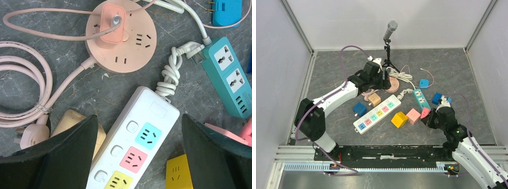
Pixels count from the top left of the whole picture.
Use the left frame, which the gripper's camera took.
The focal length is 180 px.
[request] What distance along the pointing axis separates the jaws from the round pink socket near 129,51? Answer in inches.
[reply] 5.0
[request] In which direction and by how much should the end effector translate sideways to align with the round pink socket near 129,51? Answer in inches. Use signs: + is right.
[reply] -0.6
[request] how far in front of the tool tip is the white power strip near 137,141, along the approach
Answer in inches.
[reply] 1.5
